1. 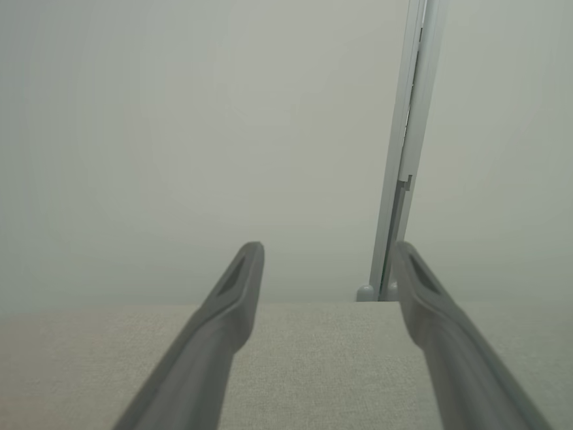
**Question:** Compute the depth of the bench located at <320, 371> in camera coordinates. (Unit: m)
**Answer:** 0.292

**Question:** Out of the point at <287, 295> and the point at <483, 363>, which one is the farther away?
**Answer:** point at <287, 295>

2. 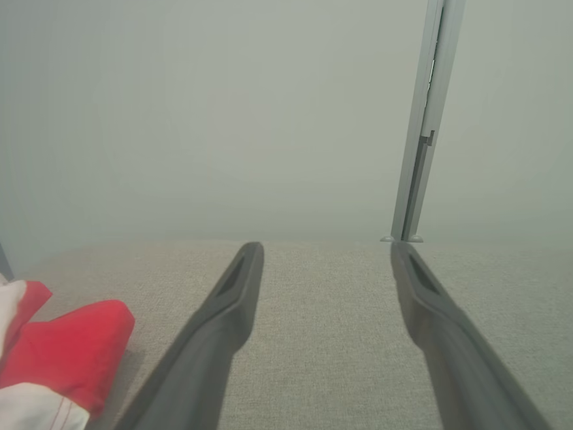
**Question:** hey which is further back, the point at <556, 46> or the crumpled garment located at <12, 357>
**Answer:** point at <556, 46>

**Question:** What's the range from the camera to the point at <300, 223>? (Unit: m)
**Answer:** 0.747

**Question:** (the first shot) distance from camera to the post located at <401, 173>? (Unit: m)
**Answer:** 0.645

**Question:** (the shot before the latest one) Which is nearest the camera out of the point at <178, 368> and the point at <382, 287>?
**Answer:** point at <178, 368>

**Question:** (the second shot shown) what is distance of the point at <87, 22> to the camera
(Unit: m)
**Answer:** 0.615

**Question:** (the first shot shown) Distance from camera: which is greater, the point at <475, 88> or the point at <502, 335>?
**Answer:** point at <475, 88>

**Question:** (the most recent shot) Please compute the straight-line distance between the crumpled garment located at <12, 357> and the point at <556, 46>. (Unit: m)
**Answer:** 0.907

